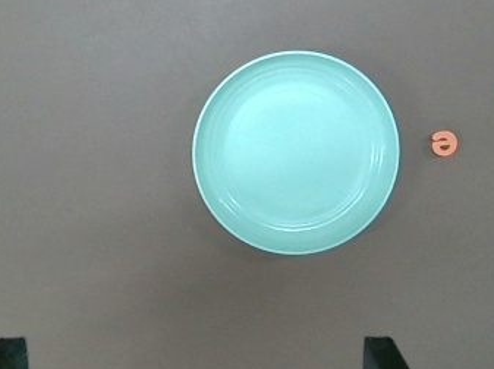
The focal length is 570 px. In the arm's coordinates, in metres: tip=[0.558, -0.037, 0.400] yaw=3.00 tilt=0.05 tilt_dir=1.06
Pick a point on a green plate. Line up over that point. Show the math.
Green plate: pixel (295, 139)
Where the gripper would land: (230, 142)
Offset right in the picture ≈ 0.063 m
Offset up in the picture ≈ 0.001 m
Picture right, in the arm's axes = (cos(yaw), sin(yaw)) = (cos(3.00), sin(3.00)) = (-0.990, 0.141)
Picture up, in the arm's axes = (-sin(yaw), cos(yaw)) = (-0.141, -0.990)
Move = offset right × picture right + offset up × picture up = 0.063 × (-0.990, 0.141) + 0.001 × (-0.141, -0.990) = (-0.063, 0.008) m
Goal = tip + move = (0.558, -0.037) + (-0.063, 0.008) = (0.495, -0.029) m
Distance to move = √((-0.063)² + 0.008²) = 0.064 m
Already lined up (within 0.02 m)? 0.064 ≥ 0.02, so no
